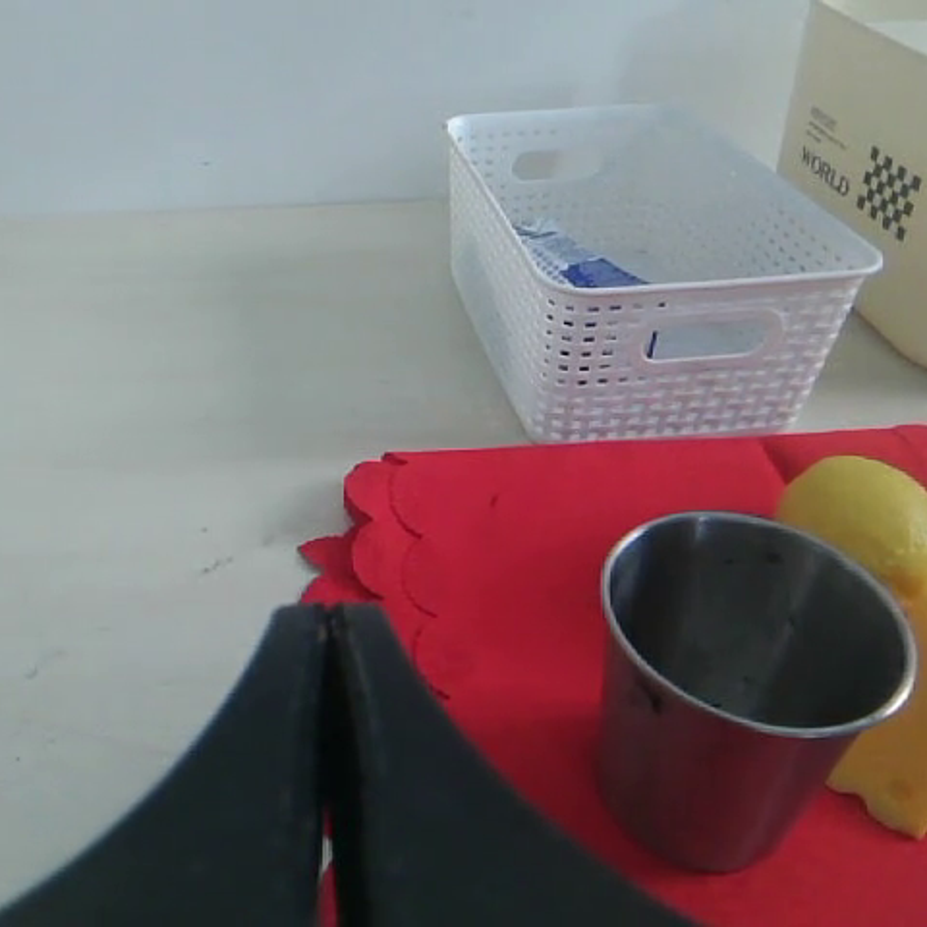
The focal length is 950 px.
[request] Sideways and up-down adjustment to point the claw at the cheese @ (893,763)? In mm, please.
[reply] 169 millimetres right, 126 millimetres down.
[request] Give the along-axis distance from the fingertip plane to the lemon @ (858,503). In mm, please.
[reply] About 196 millimetres.
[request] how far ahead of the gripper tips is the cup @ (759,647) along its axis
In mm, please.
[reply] About 146 millimetres.
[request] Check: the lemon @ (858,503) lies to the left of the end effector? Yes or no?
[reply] No.
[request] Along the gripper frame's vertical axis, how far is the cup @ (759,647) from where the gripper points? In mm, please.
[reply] 94 millimetres down.
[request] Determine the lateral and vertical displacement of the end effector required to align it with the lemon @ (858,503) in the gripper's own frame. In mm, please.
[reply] 180 millimetres right, 69 millimetres down.
